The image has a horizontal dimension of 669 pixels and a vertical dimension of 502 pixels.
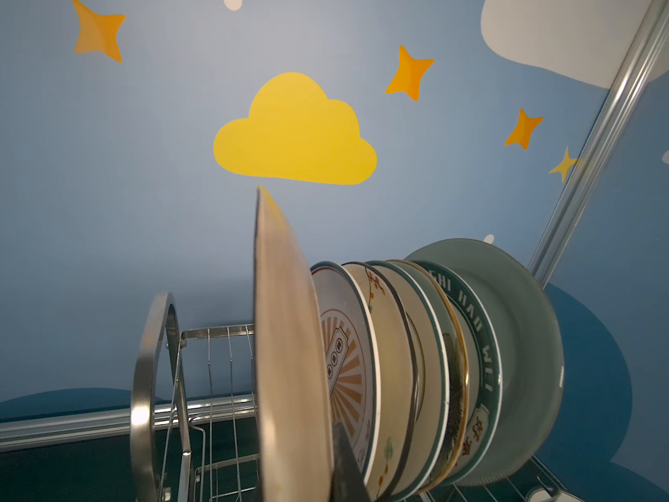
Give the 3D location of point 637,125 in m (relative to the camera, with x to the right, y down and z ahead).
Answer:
(0.533, -0.207, 0.578)

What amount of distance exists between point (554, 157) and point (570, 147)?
0.115 feet

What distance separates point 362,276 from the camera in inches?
8.96

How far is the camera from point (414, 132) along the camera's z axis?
0.476m

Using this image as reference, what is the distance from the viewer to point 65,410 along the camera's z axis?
436mm

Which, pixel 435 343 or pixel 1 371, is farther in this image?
pixel 1 371

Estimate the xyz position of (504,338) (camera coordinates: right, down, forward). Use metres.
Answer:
(0.130, 0.064, 0.229)

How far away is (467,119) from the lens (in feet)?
1.645

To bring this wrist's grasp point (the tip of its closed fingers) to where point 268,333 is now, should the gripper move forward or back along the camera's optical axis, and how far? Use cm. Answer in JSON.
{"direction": "back", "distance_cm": 2.2}

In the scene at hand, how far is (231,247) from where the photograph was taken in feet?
1.444

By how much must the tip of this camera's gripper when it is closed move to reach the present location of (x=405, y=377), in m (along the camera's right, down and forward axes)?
(0.057, 0.023, 0.098)

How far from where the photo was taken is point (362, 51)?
0.404 m

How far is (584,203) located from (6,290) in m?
1.008

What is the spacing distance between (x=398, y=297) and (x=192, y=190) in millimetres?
326

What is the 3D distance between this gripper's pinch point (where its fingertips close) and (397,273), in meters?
0.159

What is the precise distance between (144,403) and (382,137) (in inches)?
17.23

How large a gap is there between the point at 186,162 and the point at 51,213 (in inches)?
7.32

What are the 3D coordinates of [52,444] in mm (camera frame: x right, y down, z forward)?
(-494, 316, 419)

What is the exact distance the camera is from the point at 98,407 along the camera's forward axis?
0.458 m

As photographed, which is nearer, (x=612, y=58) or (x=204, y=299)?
(x=204, y=299)

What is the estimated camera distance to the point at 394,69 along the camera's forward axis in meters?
0.427

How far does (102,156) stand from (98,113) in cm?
4.7

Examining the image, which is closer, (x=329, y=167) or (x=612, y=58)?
(x=329, y=167)

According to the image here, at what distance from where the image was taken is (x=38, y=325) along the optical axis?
0.371m

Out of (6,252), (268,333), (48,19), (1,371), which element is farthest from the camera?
(1,371)

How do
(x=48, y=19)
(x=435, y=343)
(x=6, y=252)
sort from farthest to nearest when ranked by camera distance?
(x=6, y=252) → (x=48, y=19) → (x=435, y=343)

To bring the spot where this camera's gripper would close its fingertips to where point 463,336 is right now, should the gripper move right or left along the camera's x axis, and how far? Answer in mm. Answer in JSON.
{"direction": "right", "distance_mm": 102}
